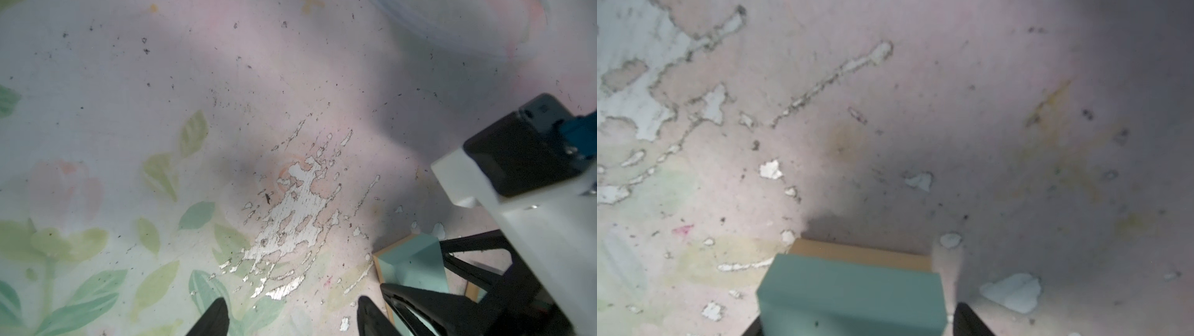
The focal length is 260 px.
Up or down, going by the wrist camera, to point the end effector at the box near column 855, row 289?
Answer: Up
Looking at this photo, what's the depth of the box near column 855, row 289? A rough figure will do.
Answer: 0.08 meters
